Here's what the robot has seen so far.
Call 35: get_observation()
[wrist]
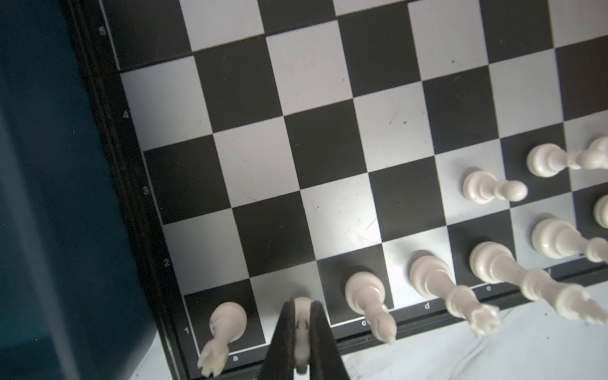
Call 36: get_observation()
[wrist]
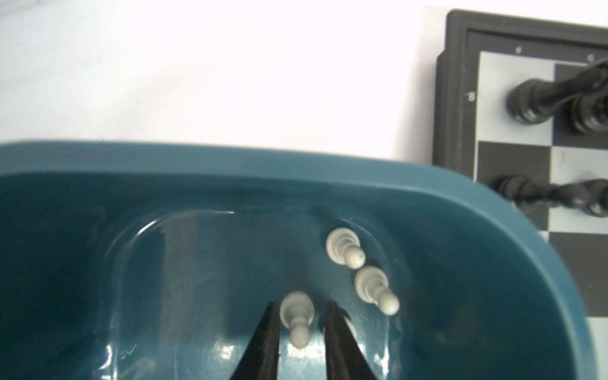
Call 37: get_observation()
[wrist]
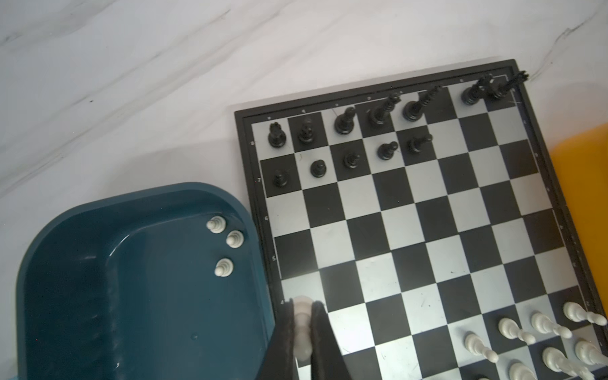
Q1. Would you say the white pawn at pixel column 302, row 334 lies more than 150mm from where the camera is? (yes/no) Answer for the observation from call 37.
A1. No

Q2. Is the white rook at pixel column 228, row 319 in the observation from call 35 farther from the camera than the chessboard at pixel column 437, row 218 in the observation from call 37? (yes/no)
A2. No

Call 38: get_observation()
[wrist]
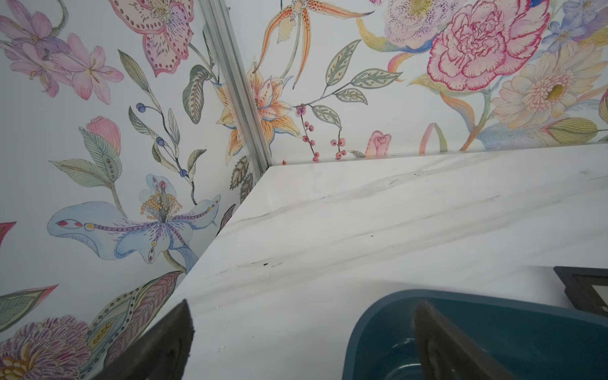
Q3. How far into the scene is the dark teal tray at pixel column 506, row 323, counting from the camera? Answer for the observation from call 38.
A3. 137mm

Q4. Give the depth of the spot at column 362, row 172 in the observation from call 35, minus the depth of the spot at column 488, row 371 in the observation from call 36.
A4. 45mm

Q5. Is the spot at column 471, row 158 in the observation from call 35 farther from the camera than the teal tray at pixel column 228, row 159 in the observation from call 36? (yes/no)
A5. Yes

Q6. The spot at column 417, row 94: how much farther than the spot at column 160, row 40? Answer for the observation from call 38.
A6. 88mm

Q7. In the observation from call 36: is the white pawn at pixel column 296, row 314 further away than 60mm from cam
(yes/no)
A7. Yes

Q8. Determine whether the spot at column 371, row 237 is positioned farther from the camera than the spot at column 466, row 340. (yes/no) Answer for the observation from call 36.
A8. Yes

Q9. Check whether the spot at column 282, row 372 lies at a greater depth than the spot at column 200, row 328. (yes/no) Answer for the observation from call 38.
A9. No

